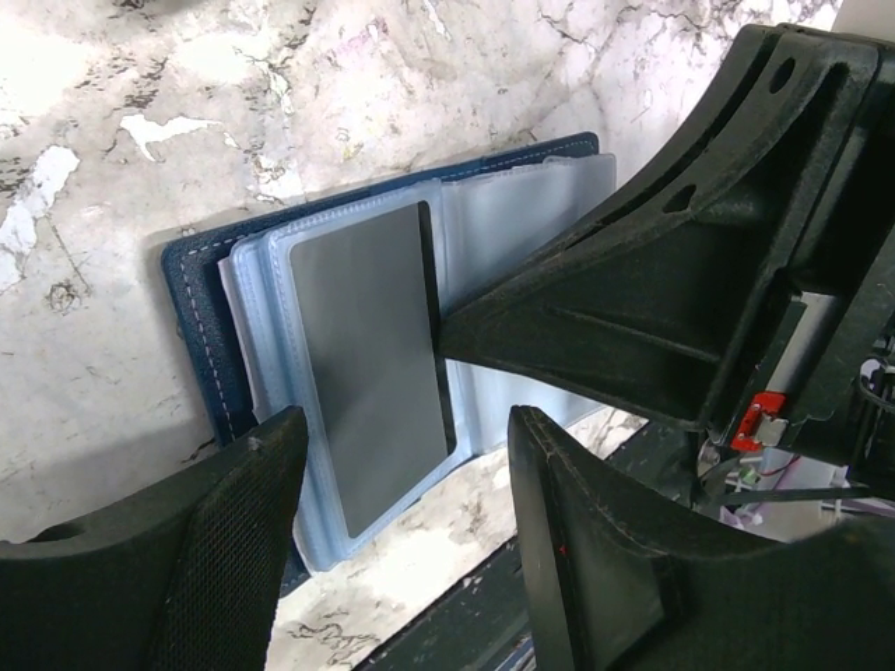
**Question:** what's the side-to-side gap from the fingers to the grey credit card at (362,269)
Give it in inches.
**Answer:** Left by 0.5 in

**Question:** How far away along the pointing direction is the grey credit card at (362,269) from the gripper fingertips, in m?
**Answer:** Approx. 0.038 m

